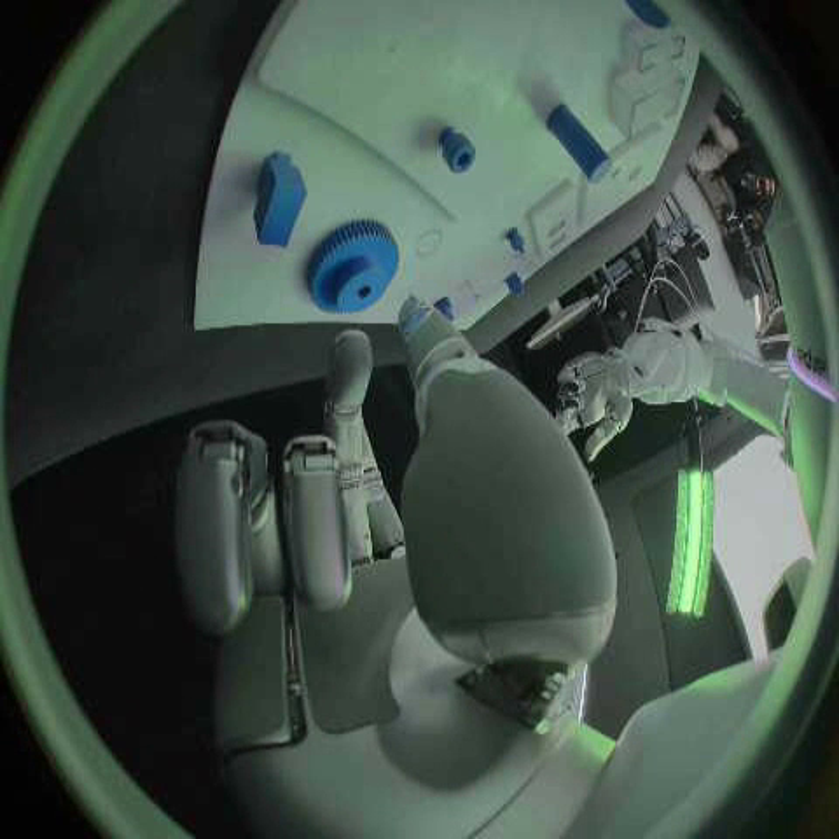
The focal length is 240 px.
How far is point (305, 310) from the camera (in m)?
0.16
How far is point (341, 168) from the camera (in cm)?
8.2
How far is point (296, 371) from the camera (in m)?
0.23
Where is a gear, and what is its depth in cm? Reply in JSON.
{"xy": [355, 264], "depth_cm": 12.2}
